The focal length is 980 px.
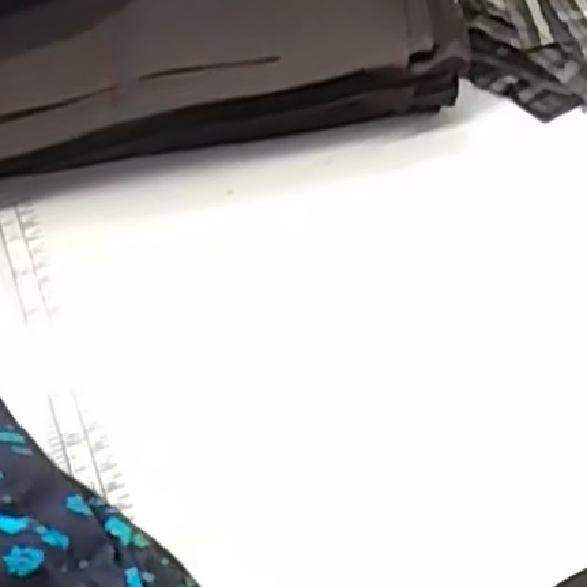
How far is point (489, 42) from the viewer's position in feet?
1.574

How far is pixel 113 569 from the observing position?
0.262 m

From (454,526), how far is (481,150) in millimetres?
221

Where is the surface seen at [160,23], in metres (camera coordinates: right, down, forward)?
(-0.067, -0.137, 0.523)

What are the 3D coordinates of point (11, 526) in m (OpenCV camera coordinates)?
(-0.072, 0.060, 0.259)

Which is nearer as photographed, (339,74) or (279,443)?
(339,74)

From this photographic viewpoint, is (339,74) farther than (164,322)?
No

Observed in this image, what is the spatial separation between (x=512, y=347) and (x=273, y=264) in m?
0.138

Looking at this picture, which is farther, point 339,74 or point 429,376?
point 429,376

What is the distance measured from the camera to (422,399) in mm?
543

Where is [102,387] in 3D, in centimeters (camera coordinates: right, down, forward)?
(-10.0, 5.0, 53.3)

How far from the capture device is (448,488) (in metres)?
0.555

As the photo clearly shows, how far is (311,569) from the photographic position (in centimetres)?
56.4

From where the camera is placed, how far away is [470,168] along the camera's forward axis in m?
0.477

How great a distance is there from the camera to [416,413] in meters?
0.545

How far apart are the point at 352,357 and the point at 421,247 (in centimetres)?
7.5

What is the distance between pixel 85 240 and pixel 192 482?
15.4 centimetres

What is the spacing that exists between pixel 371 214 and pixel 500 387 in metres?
0.127

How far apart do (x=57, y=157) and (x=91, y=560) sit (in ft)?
0.842

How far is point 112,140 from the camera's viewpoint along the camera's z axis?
18.59 inches

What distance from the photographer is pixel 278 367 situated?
21.06 inches
